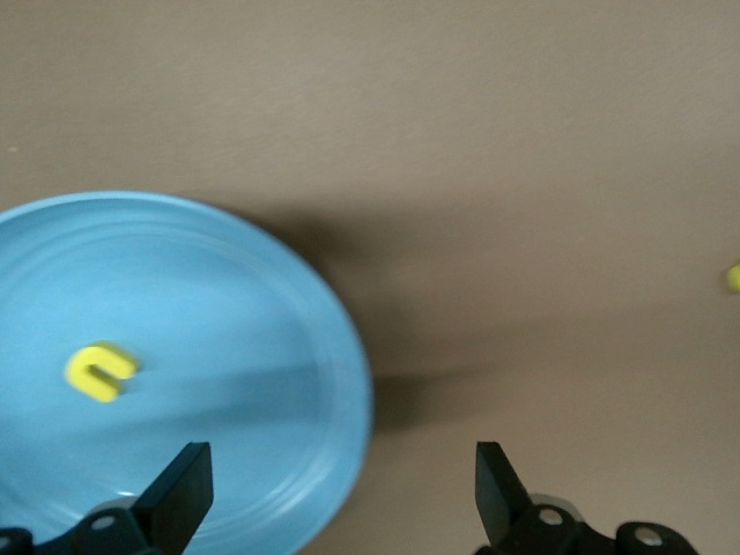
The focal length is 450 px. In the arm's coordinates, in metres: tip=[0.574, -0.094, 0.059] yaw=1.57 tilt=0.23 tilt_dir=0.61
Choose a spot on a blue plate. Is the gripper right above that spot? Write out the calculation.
Blue plate: at (245, 343)
Going straight down, the gripper lands at: (337, 386)
Offset right in the picture ≈ -0.041 m
Offset up in the picture ≈ 0.021 m
Picture right, in the arm's axes = (cos(yaw), sin(yaw)) = (cos(1.57), sin(1.57)) = (0.001, 1.000)
Picture up, in the arm's axes = (-sin(yaw), cos(yaw)) = (-1.000, 0.001)
Move = offset right × picture right + offset up × picture up = -0.041 × (0.001, 1.000) + 0.021 × (-1.000, 0.001) = (-0.021, -0.041) m
New position = tip + move = (0.574, -0.094) + (-0.021, -0.041) = (0.553, -0.135) m
Distance to move = √((-0.021)² + (-0.041)²) = 0.046 m
Lined up (within 0.02 m)? 0.046 ≥ 0.02, so no
